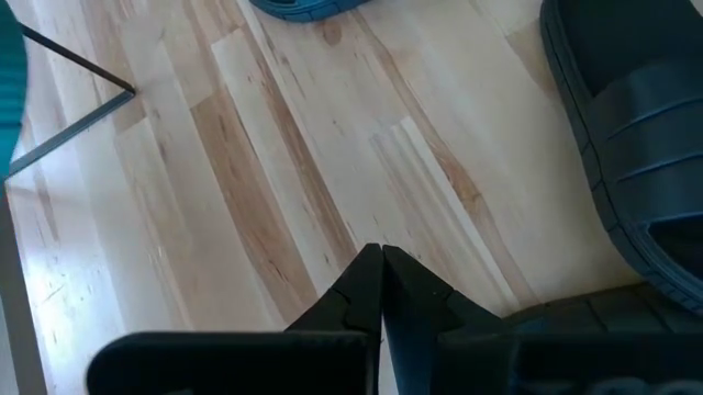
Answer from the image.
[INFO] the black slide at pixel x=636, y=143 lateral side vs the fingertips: Right
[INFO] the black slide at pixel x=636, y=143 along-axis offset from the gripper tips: 78 mm
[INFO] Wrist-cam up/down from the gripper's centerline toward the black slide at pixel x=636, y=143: Up
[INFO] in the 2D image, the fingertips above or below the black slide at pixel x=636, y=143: Below
